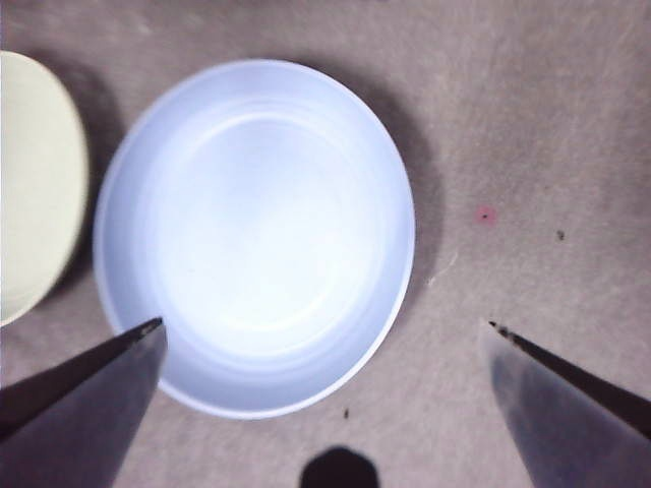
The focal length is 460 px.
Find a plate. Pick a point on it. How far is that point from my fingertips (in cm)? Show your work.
Where the fingertips would meet: at (333, 330), depth ≈ 13.4 cm
Plate: at (254, 219), depth ≈ 28.7 cm
Forward = object depth − fingertip depth = 28.7 − 13.4 = 15.3 cm
Right of the fingertips ≈ -4.9 cm
Down from the fingertips ≈ -4.1 cm
Total distance = √(forward² + right² + down²) = √(15.3² + (-4.9)² + (-4.1)²) = 16.6 cm
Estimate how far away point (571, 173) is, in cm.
23.3
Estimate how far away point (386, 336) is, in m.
0.26
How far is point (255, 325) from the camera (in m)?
0.28
